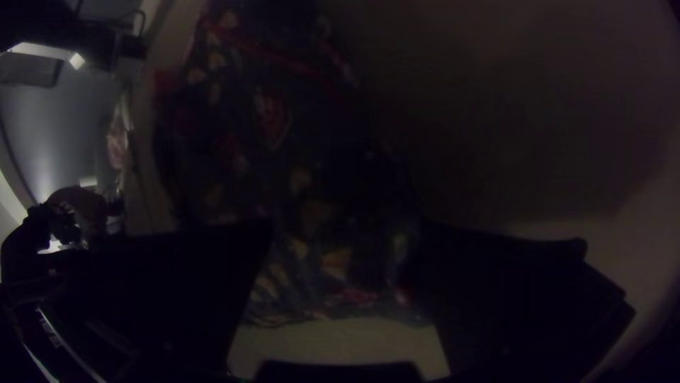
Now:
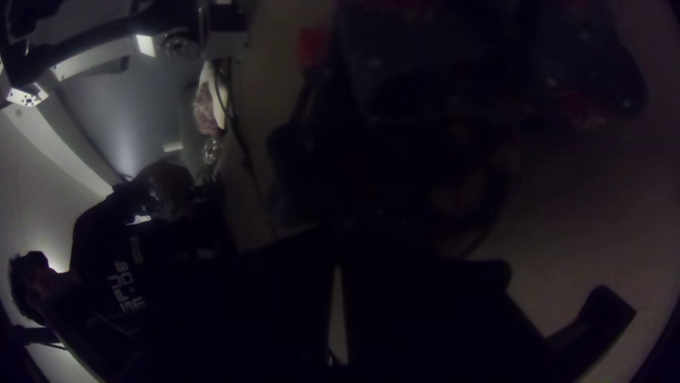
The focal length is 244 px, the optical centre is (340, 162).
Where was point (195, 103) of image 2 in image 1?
[109, 136]
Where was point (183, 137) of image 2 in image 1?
[98, 173]
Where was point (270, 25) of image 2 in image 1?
[157, 55]
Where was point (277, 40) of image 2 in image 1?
[158, 65]
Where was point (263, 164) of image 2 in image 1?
[144, 166]
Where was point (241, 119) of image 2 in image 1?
[134, 132]
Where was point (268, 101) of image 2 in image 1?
[148, 113]
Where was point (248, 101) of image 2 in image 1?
[138, 116]
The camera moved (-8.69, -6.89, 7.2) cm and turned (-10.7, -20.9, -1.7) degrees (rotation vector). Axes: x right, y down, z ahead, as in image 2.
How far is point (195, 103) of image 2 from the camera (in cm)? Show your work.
Same point in image 1: (109, 136)
Lens distortion: too large to triangulate
Estimated depth ≈ 176.4 cm
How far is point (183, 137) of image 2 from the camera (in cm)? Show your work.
Same point in image 1: (98, 173)
Lens distortion: too large to triangulate
Estimated depth ≈ 224.0 cm
